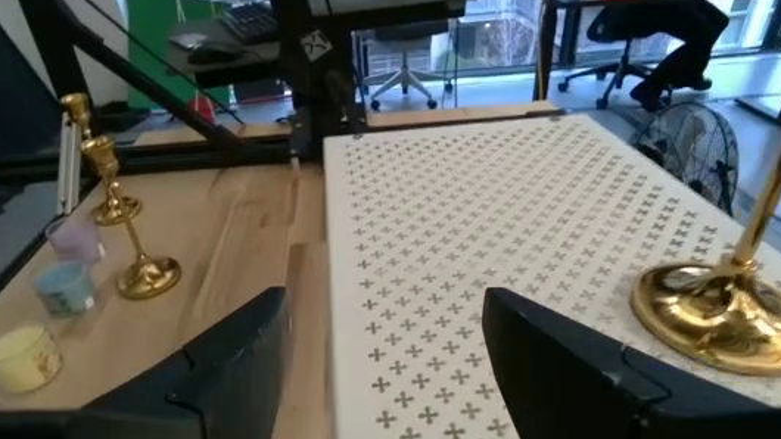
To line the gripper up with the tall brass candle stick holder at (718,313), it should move 14.1 cm to the right and 4.7 cm down.
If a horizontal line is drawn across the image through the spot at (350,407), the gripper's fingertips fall above it.
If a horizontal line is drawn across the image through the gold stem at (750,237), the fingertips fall below it.
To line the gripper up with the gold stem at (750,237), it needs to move 14.7 cm to the right.
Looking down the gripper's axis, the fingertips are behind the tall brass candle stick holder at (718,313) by 7.4 cm.
